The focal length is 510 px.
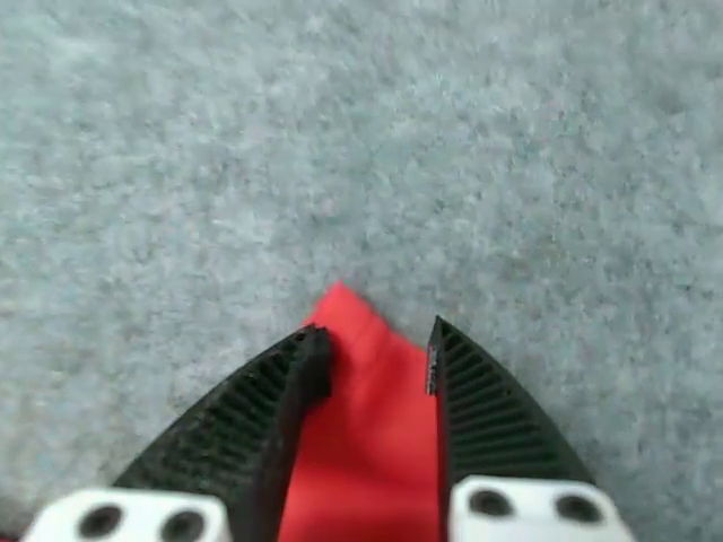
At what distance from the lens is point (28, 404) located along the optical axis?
13.8 centimetres

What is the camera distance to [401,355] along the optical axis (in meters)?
0.133

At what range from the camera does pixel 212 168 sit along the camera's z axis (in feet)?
0.473

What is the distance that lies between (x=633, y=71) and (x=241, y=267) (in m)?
0.128

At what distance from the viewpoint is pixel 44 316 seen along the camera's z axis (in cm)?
14.0

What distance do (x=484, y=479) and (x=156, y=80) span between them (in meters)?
0.133

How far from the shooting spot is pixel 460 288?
144 mm

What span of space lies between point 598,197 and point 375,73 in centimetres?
7.4

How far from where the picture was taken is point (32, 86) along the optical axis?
14.7 centimetres

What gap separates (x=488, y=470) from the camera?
0.278ft

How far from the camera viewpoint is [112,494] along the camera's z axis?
0.250ft

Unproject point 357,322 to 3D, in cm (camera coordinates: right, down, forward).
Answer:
(0.1, 1.5, 13.3)

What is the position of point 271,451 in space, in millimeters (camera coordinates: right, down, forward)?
(-15, 34, 92)

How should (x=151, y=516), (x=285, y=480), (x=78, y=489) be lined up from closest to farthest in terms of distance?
1. (x=151, y=516)
2. (x=285, y=480)
3. (x=78, y=489)

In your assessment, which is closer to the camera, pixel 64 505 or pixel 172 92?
pixel 64 505

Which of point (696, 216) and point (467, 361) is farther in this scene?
point (696, 216)

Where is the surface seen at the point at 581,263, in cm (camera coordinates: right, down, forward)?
(6.5, 0.0, 14.8)

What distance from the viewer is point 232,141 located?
0.475ft

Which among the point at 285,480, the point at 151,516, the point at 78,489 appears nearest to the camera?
the point at 151,516

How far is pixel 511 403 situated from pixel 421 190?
0.222ft

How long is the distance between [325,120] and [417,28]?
3.8 cm

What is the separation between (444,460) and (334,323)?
5.1 cm

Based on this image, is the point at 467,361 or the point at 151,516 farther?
the point at 467,361
